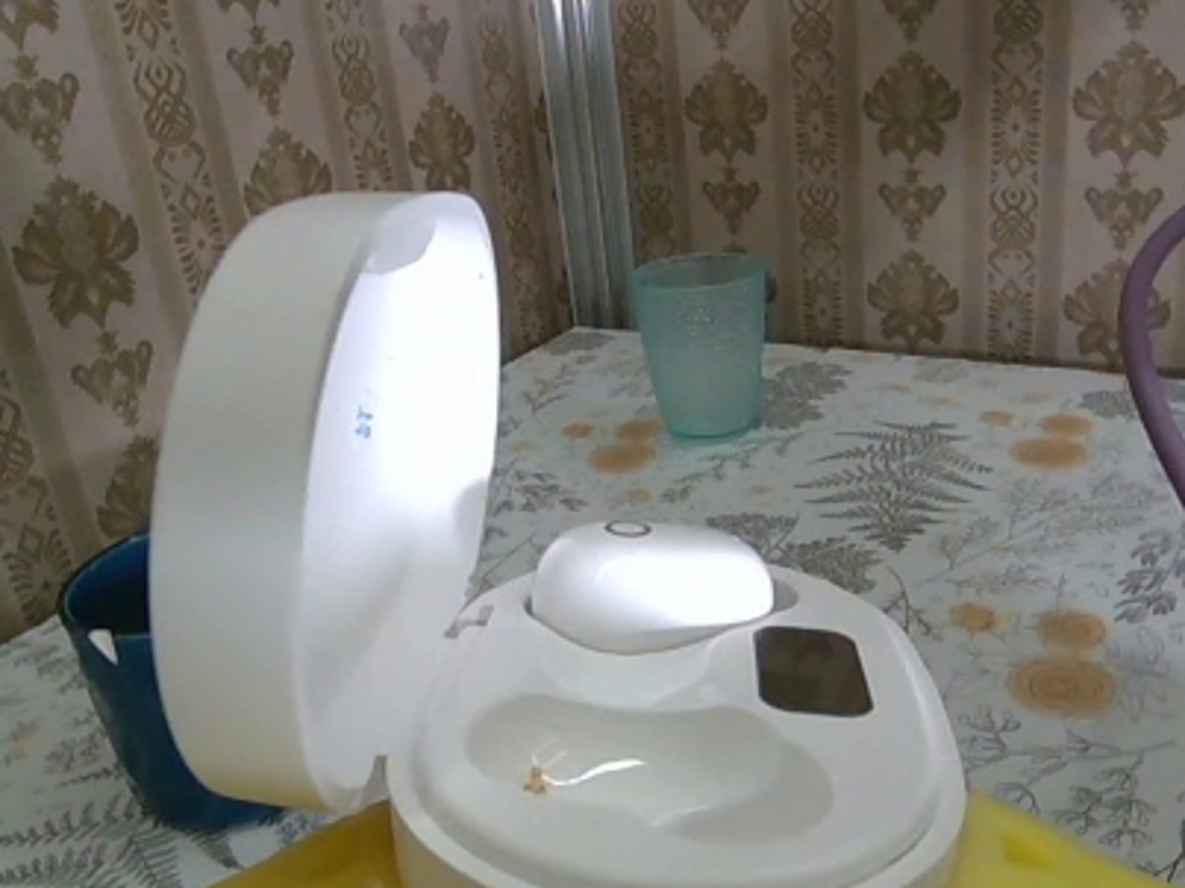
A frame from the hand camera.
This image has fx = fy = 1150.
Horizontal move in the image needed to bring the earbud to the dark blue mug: left.
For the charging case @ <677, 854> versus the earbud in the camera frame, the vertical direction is down.
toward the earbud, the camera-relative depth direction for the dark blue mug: closer
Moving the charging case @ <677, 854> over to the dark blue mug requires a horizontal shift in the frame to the left.
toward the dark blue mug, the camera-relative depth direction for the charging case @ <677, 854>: farther
